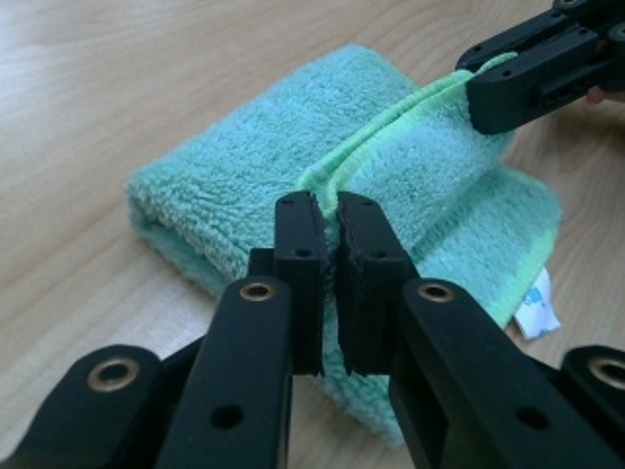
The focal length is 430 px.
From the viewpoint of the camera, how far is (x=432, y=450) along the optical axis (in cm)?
6.5

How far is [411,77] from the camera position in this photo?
0.232m

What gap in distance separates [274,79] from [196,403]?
7.42 inches

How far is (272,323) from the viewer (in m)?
0.067

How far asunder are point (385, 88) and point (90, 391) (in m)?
0.157

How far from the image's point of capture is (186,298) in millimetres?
141

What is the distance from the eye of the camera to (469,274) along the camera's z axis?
140mm

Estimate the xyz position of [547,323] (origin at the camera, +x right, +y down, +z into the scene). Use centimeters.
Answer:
(8.5, 3.2, 15.7)

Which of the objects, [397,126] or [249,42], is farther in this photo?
[249,42]

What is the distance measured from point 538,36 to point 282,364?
0.155 metres

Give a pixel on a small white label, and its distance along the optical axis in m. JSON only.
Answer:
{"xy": [536, 311], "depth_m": 0.157}

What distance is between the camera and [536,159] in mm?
211

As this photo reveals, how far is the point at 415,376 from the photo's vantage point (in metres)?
0.074

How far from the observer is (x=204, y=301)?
14.1 cm

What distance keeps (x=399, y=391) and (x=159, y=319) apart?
88mm

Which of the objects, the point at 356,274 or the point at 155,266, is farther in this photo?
the point at 155,266

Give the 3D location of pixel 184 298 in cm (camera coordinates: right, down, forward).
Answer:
(-4.3, 2.1, 14.1)

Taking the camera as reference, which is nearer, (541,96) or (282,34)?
(541,96)
